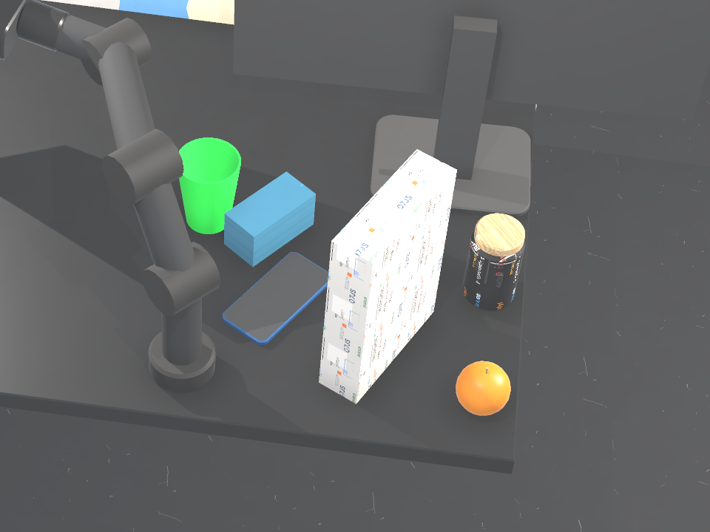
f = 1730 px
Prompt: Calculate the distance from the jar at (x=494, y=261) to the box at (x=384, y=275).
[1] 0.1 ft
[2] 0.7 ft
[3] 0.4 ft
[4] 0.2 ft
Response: 2

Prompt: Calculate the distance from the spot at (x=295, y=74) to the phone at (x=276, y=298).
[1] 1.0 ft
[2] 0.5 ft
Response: 1

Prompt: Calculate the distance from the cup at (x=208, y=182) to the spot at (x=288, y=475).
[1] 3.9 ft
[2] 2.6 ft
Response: 2

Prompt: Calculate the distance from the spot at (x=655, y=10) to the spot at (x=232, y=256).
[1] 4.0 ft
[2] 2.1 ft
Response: 2

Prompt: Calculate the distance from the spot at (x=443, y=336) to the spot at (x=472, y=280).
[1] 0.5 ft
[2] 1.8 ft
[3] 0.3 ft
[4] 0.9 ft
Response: 3

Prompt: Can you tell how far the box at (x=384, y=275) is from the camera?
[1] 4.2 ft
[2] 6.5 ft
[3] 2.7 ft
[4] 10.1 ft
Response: 2

